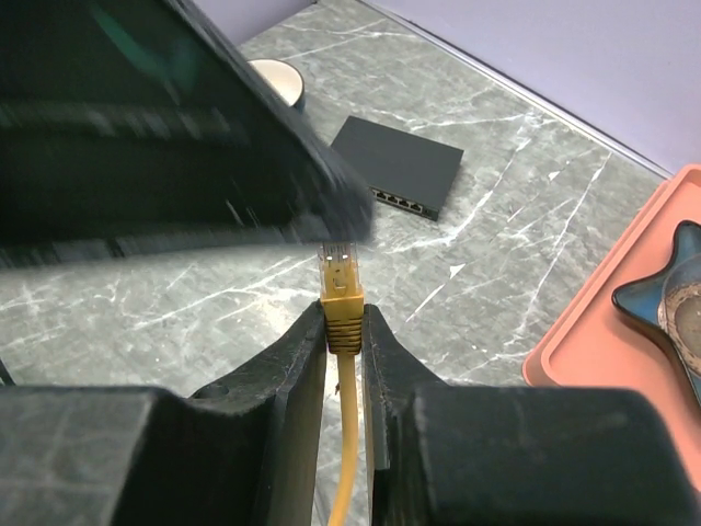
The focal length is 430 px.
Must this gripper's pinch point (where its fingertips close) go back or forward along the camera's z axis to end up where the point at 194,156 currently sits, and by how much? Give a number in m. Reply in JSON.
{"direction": "back", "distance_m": 0.069}

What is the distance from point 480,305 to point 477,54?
426 millimetres

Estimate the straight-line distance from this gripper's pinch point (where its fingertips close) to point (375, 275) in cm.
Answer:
33.6

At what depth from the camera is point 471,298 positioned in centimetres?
46.9

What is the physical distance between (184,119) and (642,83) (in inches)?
23.95

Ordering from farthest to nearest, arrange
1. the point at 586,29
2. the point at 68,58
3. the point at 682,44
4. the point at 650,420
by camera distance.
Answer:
the point at 586,29
the point at 682,44
the point at 68,58
the point at 650,420

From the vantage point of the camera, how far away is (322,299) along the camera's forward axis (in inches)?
5.29

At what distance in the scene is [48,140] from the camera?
72 millimetres

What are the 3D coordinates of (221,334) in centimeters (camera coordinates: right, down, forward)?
(-14.4, 7.8, 45.2)

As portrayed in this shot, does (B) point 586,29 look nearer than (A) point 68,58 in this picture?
No

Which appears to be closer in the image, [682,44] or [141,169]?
[141,169]

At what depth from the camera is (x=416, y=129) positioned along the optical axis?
0.591m

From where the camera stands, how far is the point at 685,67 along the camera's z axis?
18.60 inches

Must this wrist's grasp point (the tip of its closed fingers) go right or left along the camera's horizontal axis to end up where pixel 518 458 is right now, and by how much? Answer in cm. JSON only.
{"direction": "right", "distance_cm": 1.7}

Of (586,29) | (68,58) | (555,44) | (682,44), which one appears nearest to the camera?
(68,58)

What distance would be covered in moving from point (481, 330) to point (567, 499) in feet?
1.450

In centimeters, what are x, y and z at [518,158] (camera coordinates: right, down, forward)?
(21.1, -13.4, 56.5)

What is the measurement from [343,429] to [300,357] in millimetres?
77

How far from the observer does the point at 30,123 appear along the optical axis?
0.071m

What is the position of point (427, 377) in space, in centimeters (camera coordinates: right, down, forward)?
(1.4, 2.3, 8.5)

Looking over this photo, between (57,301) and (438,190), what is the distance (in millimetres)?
450

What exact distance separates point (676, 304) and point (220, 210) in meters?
0.496

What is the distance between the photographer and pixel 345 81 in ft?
2.104

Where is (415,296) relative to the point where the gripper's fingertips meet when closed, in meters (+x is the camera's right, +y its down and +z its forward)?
(0.068, 0.021, 0.322)

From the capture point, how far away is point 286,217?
0.292 feet

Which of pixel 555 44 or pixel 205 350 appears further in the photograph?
pixel 555 44

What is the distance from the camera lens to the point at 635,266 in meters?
0.466
